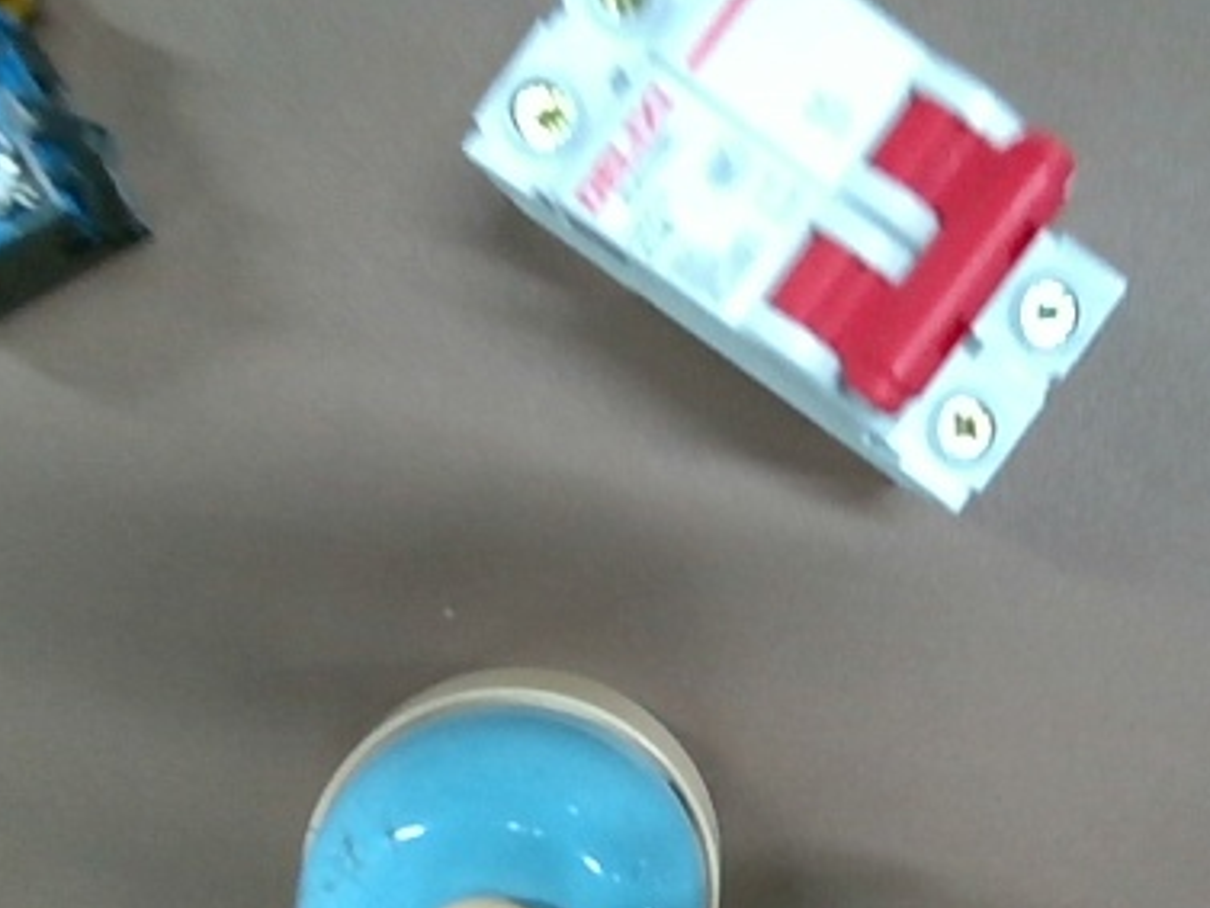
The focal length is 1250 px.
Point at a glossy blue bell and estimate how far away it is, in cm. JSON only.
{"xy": [505, 890], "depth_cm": 16.3}
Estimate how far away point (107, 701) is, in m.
0.19
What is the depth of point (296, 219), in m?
0.18
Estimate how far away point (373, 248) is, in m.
0.19
